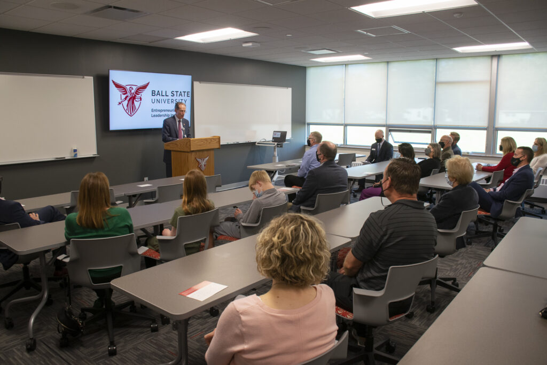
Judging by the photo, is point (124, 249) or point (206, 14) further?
point (206, 14)

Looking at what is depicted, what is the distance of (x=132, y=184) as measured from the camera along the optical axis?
5508mm

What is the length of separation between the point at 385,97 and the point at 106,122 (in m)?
6.77

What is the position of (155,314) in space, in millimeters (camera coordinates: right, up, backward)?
(-993, -1112, -3412)

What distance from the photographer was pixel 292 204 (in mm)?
4852

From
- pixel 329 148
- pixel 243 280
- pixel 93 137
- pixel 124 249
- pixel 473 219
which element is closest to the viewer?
pixel 243 280

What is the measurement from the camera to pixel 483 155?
9.22 metres

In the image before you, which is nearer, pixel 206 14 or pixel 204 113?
pixel 206 14

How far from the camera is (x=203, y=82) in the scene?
343 inches

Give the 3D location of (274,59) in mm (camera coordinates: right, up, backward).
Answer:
(19, 2966, -9727)

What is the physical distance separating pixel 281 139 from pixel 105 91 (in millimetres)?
4370

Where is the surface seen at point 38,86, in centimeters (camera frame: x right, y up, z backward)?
(-356, 146, -614)

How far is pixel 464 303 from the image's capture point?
1.96 m

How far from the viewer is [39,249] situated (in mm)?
2840

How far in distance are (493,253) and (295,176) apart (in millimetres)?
4493

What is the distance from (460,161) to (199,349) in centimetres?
276

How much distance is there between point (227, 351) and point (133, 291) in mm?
929

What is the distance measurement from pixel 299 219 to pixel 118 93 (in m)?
6.51

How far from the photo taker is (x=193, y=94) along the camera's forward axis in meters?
8.51

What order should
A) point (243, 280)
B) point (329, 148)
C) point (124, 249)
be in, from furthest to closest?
1. point (329, 148)
2. point (124, 249)
3. point (243, 280)

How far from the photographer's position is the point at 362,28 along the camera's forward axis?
6.02 metres

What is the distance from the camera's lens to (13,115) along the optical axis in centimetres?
590

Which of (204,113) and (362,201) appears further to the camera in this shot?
(204,113)
